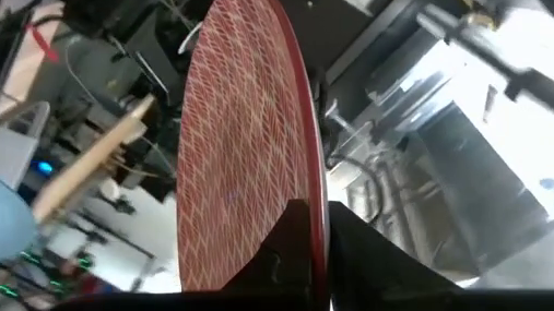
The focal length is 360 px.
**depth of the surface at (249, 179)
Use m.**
0.16 m.

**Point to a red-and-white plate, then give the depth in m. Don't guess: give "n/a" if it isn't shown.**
(240, 135), 0.17 m

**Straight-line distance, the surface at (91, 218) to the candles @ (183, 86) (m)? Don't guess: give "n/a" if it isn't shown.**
n/a

